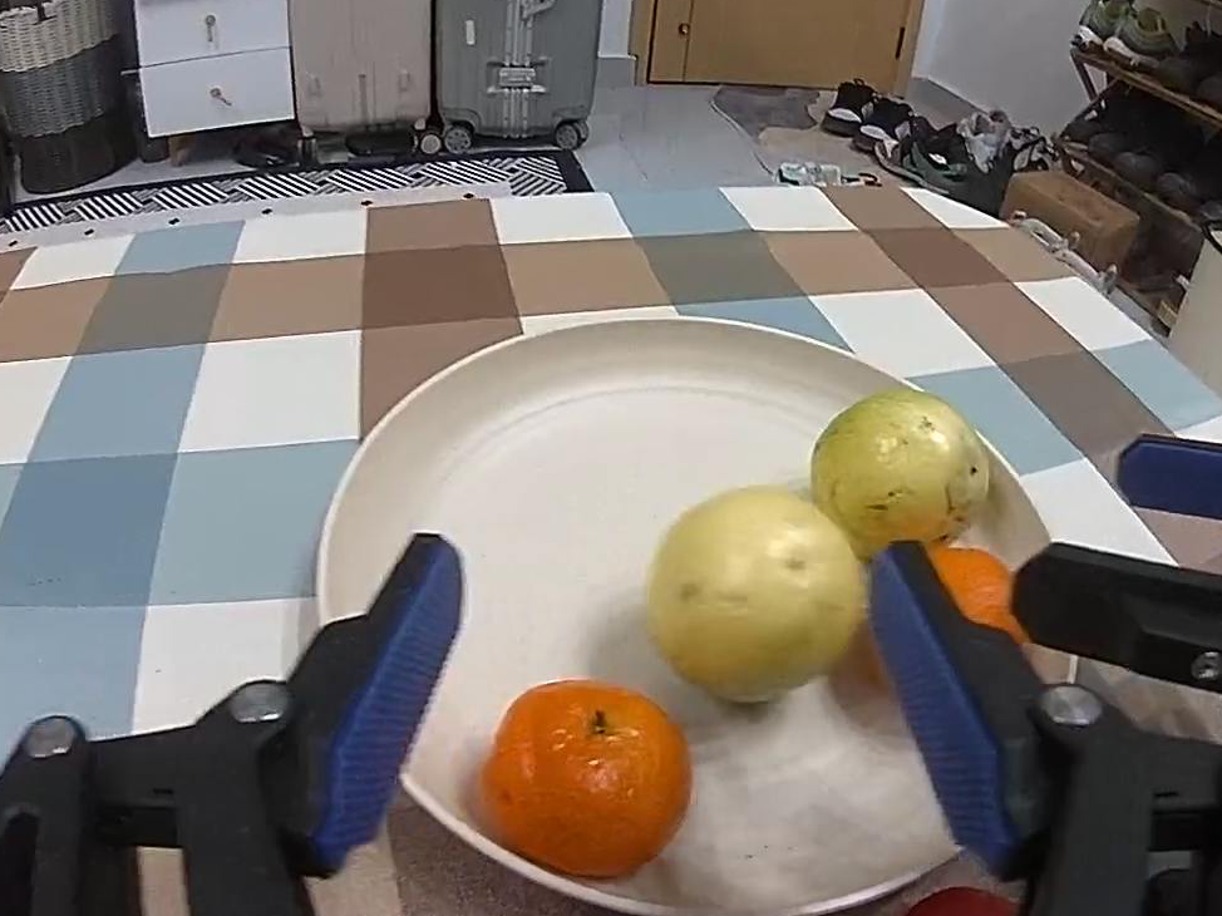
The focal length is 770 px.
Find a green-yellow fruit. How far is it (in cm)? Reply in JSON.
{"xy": [753, 592], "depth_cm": 17.3}
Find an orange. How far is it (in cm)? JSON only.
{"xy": [586, 779], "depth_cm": 14.5}
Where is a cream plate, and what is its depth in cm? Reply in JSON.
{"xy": [558, 451], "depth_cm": 26.2}
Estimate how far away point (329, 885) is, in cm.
14.0
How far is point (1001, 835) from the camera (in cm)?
6.0
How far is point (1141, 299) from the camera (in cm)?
151.2
